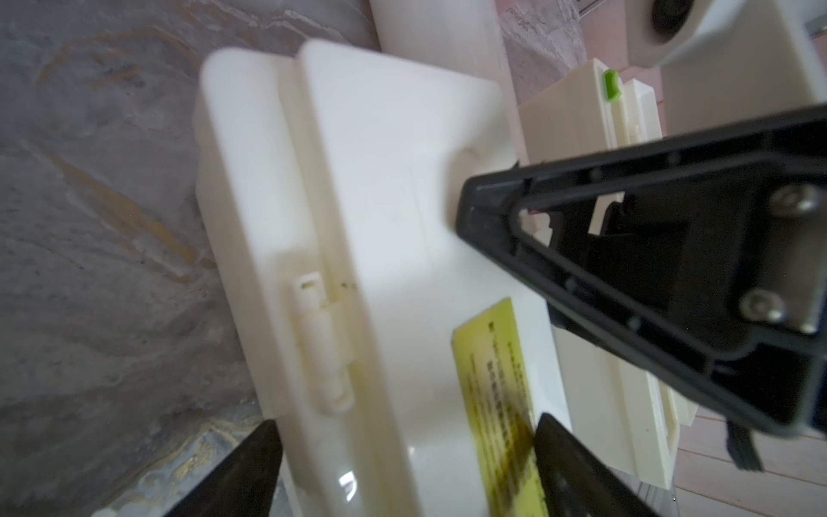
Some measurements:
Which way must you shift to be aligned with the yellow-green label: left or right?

right

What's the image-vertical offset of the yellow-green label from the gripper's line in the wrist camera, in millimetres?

28 up

